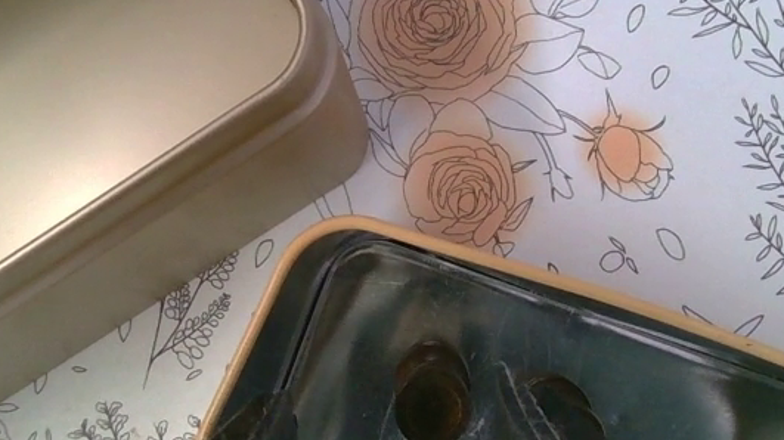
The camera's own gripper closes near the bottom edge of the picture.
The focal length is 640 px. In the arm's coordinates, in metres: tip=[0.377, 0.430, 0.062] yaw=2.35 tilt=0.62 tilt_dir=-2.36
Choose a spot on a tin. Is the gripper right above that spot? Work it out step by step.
Tin: at (712, 390)
Where the gripper would land: (410, 398)
Gap right in the image ≈ 0.064 m
Gap up in the image ≈ 0.001 m
Image right, in the arm's axes = (cos(yaw), sin(yaw)) = (cos(2.35), sin(2.35)) = (-0.703, 0.711)
Image up, in the arm's axes = (-sin(yaw), cos(yaw)) = (-0.711, -0.703)
Move = gap right × image right + gap up × image up = 0.064 × (-0.703, 0.711) + 0.001 × (-0.711, -0.703) = (-0.046, 0.045) m
Target = tip + move = (0.377, 0.430) + (-0.046, 0.045) = (0.331, 0.475) m
Distance to move = √((-0.046)² + 0.045²) = 0.064 m
Lined up (within 0.02 m)? 0.064 ≥ 0.02, so no
